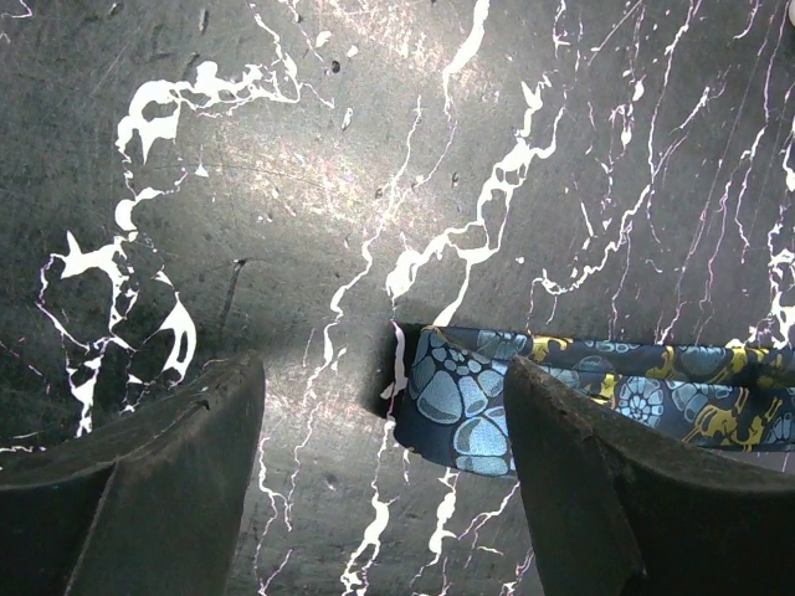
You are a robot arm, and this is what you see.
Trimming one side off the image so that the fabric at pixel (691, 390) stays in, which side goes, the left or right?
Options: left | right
left
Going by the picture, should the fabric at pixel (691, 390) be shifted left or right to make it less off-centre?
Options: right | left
left
